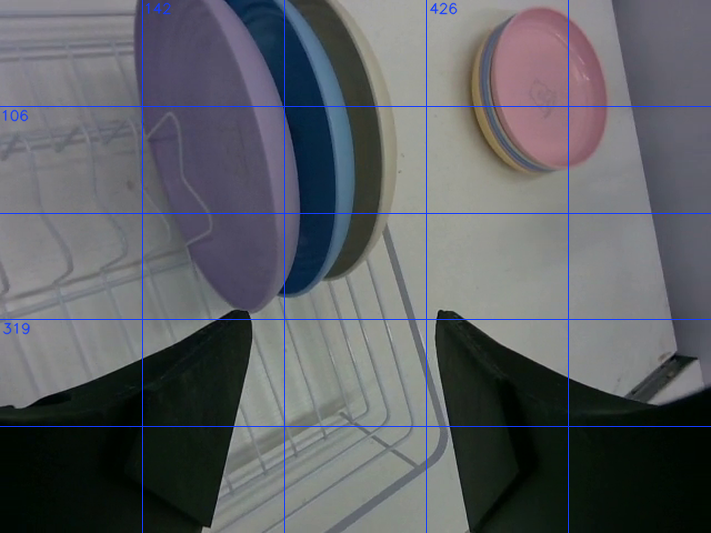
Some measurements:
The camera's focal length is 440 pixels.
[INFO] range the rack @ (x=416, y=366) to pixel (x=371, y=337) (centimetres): 6.9
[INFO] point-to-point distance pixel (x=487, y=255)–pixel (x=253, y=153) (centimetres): 40.2
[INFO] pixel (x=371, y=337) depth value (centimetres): 44.9
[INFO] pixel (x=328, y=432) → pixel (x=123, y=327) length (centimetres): 20.9
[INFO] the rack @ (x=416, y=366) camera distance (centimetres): 47.8
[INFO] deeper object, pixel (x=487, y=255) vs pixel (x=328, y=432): pixel (x=487, y=255)
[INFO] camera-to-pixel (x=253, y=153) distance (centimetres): 19.8
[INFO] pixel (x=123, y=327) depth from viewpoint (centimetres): 32.5
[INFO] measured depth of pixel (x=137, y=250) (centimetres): 33.5
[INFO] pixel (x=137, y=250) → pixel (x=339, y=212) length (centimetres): 19.8
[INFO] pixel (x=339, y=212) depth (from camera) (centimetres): 22.3
